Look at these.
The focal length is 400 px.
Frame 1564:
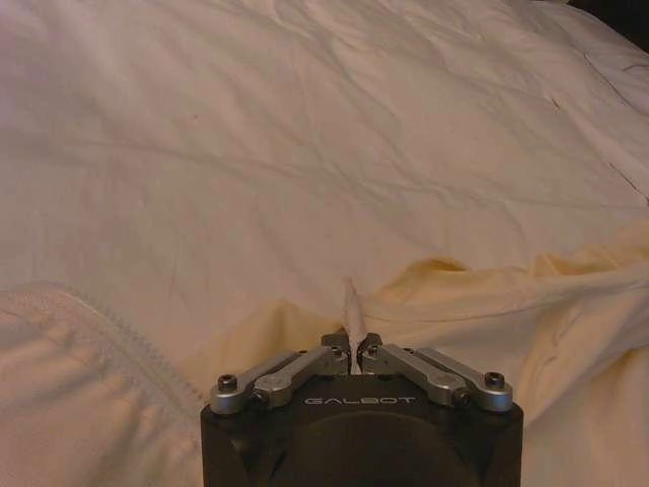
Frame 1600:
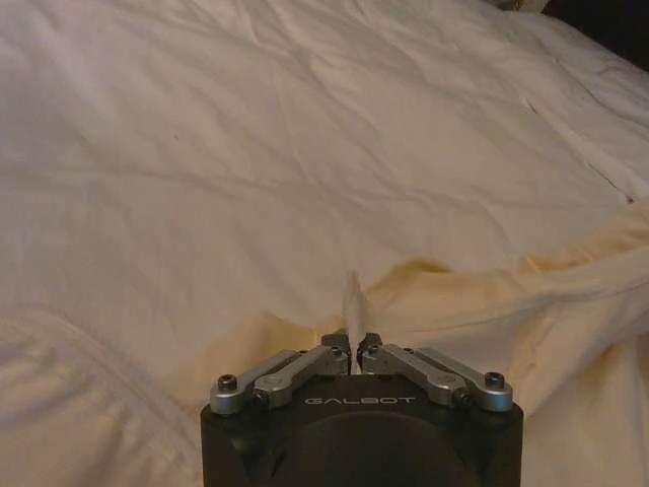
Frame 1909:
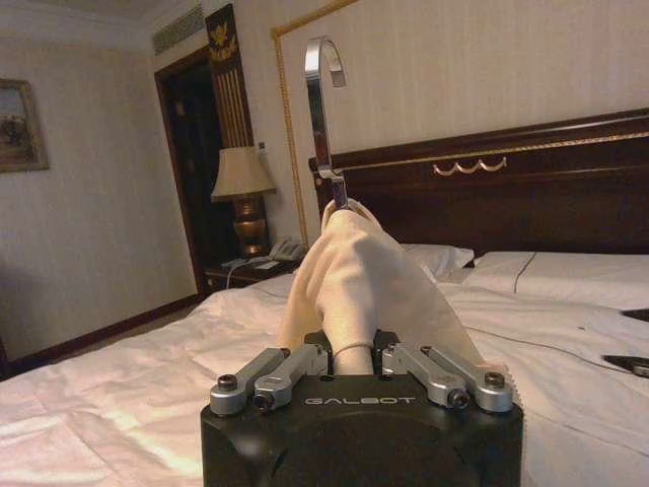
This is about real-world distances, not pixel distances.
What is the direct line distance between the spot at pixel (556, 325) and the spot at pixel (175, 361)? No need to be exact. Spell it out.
one thousand one hundred nineteen millimetres
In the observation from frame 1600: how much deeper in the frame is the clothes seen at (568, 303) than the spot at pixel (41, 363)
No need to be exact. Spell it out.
eighty-seven millimetres
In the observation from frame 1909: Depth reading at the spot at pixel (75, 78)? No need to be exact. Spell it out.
three thousand sixty-four millimetres
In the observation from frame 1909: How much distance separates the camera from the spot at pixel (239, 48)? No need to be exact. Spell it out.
two thousand seven hundred thirty millimetres
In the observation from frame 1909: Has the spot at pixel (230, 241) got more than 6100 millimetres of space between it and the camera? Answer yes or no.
no
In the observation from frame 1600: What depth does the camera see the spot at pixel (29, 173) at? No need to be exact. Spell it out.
two hundred sixty millimetres
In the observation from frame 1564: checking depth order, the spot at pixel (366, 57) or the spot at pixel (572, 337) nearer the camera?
the spot at pixel (572, 337)
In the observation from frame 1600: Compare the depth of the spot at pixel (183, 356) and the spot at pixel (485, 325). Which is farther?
the spot at pixel (485, 325)
